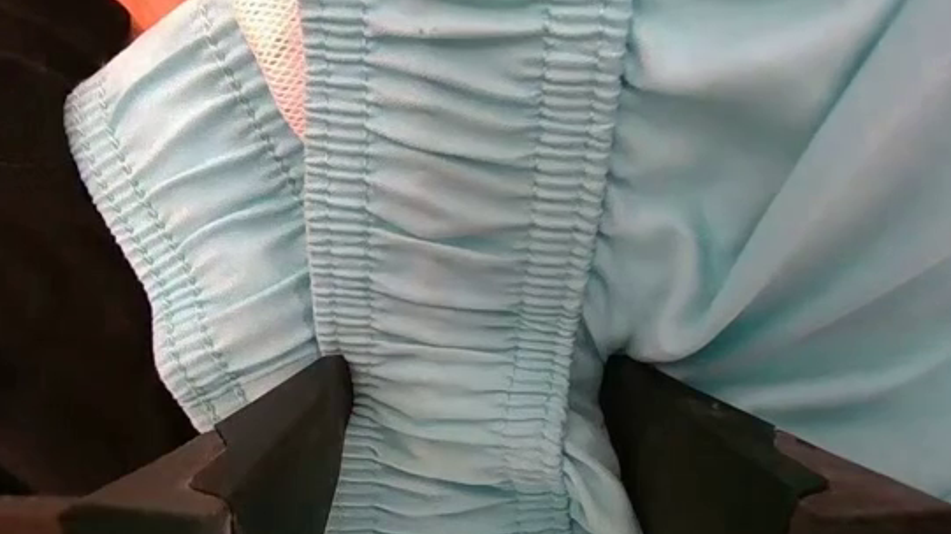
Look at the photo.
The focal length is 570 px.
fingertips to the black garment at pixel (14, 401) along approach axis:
0.7 centimeters
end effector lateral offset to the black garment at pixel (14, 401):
left: 9.6 centimeters
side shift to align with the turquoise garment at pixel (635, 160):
right: 2.3 centimeters
